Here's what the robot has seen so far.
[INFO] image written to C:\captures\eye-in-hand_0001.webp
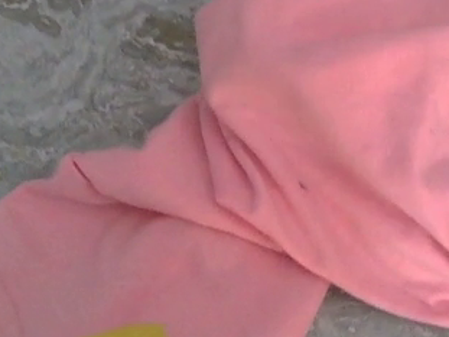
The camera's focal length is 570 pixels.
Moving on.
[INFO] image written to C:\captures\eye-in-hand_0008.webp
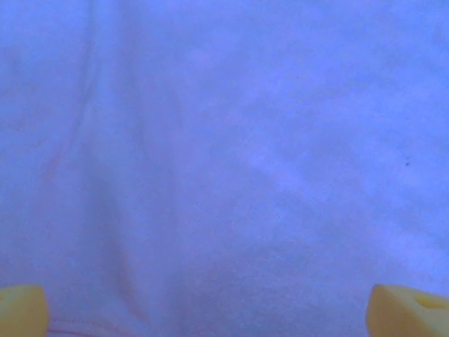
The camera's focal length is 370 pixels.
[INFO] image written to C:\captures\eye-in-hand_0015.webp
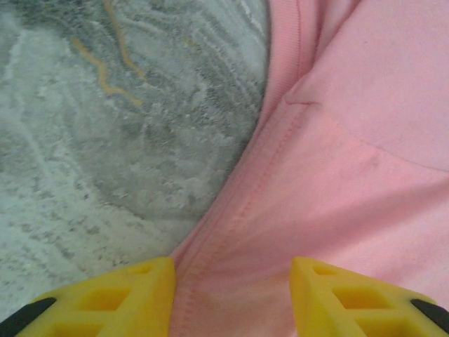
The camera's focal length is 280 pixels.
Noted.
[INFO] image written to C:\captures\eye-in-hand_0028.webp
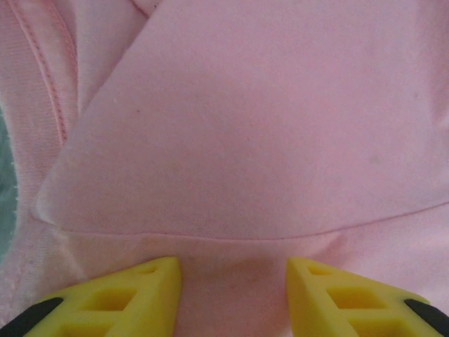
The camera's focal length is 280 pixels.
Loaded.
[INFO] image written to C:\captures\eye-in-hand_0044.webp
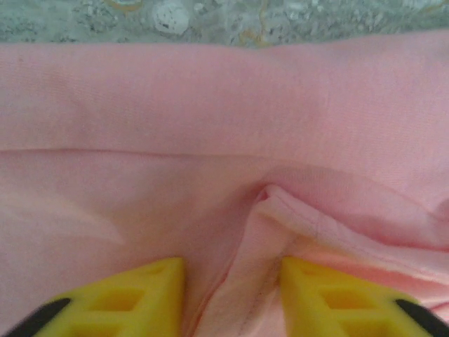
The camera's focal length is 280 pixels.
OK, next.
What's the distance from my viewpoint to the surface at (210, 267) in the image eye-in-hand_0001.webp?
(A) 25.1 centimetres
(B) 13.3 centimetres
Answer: A
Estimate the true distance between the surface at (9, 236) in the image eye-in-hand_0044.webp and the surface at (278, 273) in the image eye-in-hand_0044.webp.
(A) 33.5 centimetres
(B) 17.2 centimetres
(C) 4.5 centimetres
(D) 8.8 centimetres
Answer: D
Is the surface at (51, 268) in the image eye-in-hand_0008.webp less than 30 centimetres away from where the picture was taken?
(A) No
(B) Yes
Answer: B
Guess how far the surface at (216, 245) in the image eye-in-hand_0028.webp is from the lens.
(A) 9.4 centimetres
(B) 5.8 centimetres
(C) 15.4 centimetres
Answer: A
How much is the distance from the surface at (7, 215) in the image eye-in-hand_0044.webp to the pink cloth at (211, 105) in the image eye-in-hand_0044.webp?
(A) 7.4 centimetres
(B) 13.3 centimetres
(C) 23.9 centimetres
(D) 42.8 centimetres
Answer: A
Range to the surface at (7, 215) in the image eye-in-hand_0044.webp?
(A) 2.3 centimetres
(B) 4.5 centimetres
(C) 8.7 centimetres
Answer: C
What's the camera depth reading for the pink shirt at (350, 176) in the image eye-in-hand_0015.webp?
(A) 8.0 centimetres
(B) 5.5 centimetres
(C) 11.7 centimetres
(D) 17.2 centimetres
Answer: C
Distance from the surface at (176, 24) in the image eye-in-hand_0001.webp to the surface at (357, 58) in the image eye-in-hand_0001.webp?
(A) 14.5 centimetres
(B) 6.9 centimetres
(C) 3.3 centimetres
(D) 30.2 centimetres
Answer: A
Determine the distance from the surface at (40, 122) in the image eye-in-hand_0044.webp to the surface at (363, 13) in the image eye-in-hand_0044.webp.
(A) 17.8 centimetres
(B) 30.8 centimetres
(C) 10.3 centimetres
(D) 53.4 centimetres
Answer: C
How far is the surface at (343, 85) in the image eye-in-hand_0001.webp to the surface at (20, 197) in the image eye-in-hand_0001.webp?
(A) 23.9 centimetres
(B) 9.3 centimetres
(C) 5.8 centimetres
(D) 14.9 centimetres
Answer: D
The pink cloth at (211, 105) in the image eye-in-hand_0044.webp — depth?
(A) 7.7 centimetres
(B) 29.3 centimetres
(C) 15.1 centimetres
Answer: A
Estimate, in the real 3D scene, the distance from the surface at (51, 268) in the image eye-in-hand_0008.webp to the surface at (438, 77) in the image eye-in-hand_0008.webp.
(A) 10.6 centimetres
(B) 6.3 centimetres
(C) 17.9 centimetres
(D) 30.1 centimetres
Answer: C
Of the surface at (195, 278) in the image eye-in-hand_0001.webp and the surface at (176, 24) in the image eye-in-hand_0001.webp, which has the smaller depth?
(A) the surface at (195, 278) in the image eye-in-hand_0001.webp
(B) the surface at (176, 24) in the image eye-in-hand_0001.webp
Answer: A
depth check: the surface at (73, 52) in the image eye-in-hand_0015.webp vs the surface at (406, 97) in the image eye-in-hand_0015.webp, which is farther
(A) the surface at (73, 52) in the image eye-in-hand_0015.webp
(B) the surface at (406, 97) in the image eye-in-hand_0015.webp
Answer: B
